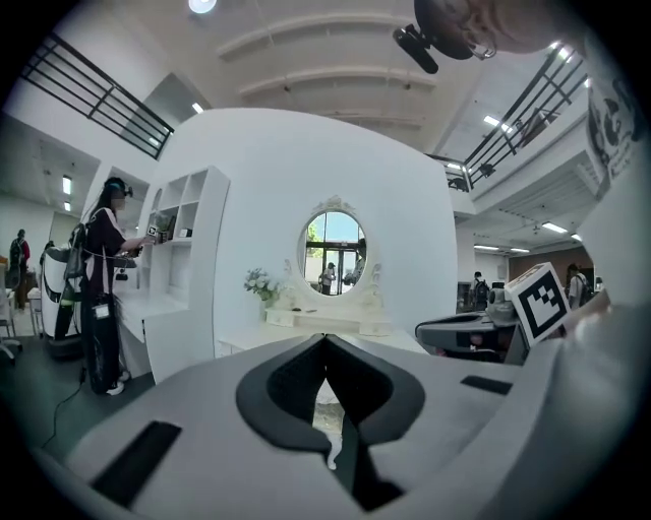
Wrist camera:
The distance between the lens and the point at column 189, row 212 is 100.1cm.
The distance from the camera to the point at column 191, row 188 comes out to 102.1cm.
In camera coordinates, the point at column 385, row 330 has a depth of 77.9cm.
Seen from the camera, the point at column 317, row 237 lies at a depth of 102.8cm.
